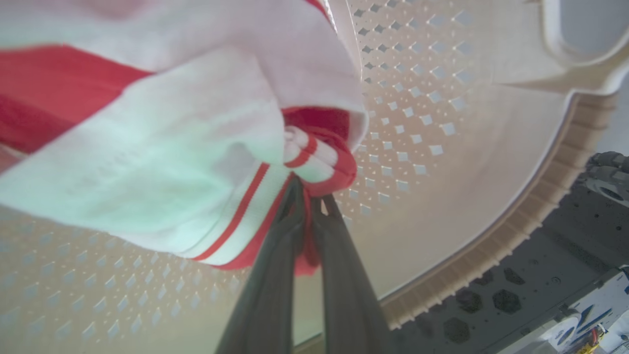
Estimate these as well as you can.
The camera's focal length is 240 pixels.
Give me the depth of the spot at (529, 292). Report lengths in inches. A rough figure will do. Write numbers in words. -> ten inches
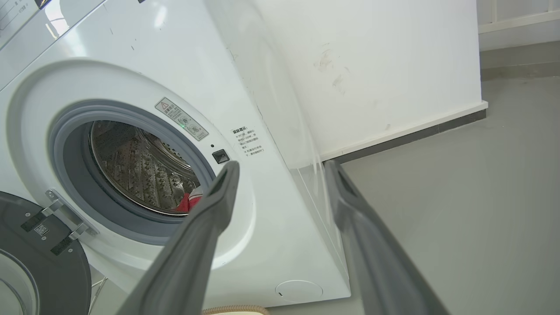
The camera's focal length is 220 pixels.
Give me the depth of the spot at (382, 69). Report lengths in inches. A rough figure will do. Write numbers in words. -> thirty-two inches
